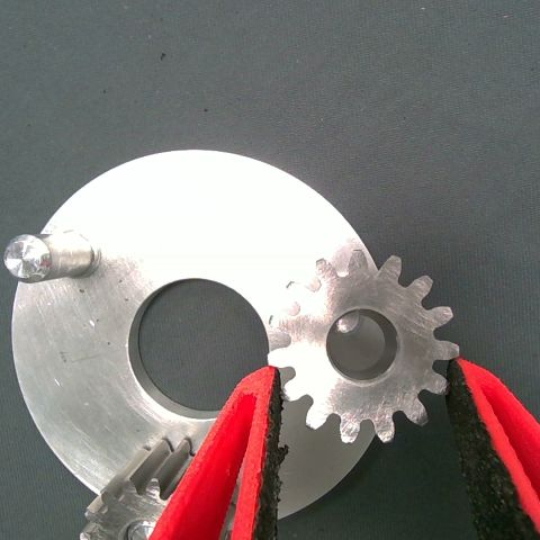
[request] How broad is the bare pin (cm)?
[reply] Something like 1.4 cm.
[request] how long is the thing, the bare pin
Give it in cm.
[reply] My estimate is 3.0 cm.
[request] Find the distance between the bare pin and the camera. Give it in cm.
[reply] Its depth is about 12.2 cm.
